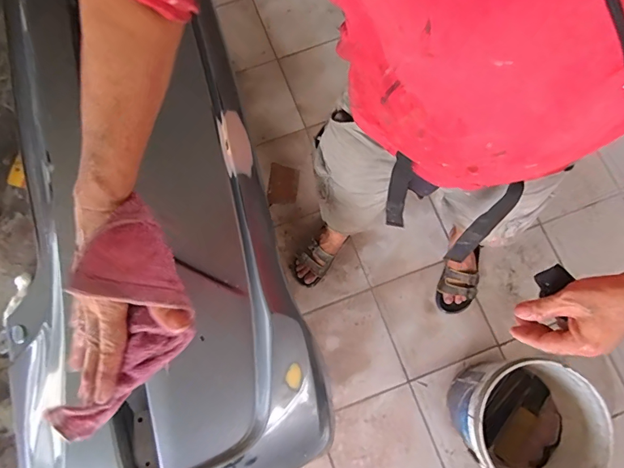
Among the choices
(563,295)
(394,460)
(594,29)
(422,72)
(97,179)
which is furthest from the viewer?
(394,460)

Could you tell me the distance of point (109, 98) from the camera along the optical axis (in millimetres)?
365

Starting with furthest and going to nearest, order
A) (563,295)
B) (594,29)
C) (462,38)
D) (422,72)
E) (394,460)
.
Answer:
(394,460) → (563,295) → (422,72) → (462,38) → (594,29)

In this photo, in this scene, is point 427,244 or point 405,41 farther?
point 427,244

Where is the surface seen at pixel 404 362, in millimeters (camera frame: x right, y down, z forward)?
(276, 384, 1281)

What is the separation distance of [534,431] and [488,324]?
310 mm

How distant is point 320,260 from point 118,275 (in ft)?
3.243

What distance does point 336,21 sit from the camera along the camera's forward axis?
1557 mm

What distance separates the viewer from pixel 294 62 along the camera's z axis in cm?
154.2

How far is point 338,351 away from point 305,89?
90.0 centimetres

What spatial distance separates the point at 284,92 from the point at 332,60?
0.211 meters

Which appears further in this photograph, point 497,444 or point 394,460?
point 394,460

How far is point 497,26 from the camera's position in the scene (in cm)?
26.2

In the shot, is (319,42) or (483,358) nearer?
(483,358)

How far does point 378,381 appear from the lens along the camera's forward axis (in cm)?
127.8

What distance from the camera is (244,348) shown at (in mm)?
750

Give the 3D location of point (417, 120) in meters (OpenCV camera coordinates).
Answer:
(0.100, -0.108, 0.406)

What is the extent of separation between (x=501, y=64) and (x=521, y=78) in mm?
18

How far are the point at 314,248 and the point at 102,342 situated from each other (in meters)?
0.958

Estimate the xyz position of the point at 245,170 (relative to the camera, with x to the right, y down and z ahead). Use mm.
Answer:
(-114, -110, 736)

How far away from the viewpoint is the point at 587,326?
449 mm

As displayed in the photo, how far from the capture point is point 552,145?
1.169ft

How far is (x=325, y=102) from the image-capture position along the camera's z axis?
149.8 cm
